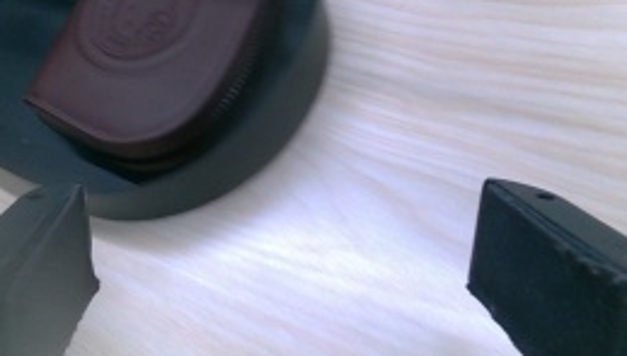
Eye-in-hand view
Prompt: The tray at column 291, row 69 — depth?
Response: 18 cm

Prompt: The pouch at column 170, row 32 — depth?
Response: 20 cm

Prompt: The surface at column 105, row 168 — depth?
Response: 21 cm

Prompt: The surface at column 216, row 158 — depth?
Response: 18 cm

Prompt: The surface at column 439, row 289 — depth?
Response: 17 cm

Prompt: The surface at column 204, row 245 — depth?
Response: 19 cm

